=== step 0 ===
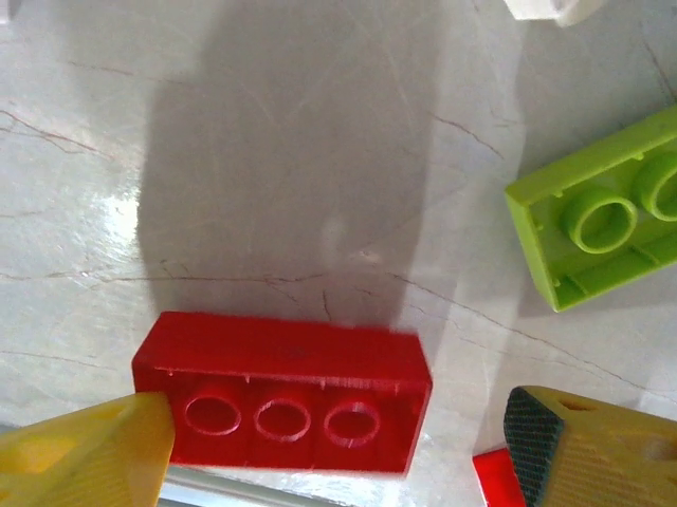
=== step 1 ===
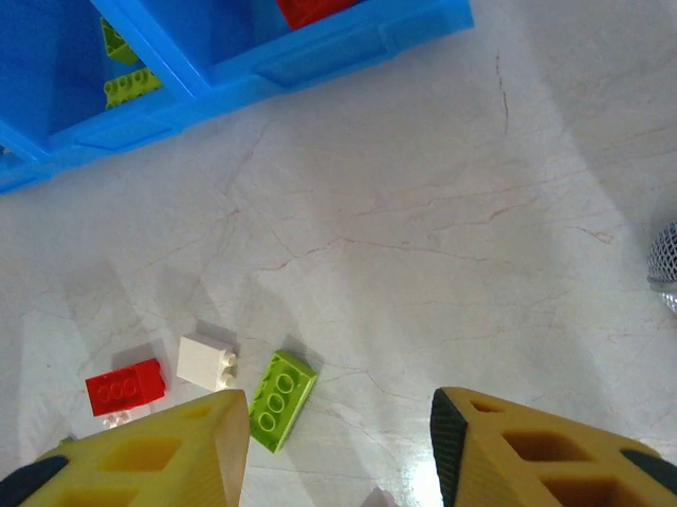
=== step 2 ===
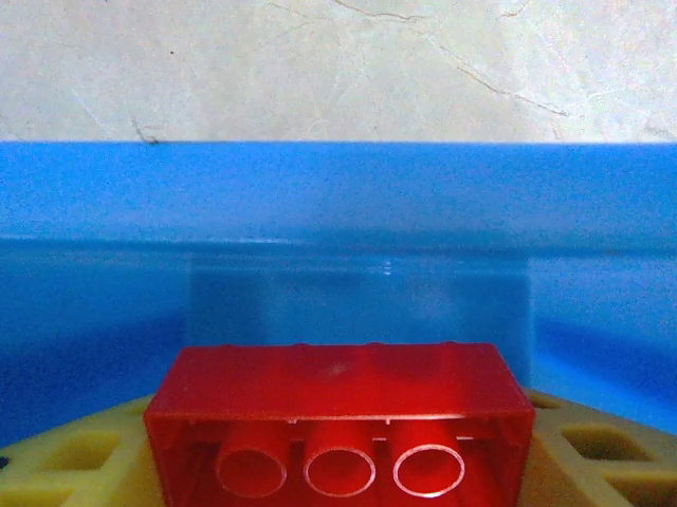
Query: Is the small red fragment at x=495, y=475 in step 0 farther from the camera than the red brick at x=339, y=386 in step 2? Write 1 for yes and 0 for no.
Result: 1
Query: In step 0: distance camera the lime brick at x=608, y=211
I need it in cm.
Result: 9.0
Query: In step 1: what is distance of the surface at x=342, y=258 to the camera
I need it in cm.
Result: 26.6
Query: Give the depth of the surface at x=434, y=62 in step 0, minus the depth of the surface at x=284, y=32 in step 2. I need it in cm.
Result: -8.0
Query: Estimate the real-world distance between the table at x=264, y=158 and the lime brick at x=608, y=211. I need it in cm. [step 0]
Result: 7.5
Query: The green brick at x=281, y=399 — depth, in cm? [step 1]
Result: 27.4
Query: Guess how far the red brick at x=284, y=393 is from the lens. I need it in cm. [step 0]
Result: 9.1
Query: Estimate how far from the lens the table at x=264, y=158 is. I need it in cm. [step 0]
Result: 8.9
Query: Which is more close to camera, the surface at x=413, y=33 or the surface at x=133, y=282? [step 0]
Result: surface at x=413, y=33
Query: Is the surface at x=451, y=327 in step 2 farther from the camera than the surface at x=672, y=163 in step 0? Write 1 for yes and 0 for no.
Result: 1
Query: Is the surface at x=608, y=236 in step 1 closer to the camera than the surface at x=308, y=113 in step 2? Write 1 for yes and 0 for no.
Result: 0
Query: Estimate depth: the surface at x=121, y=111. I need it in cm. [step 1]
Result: 26.7
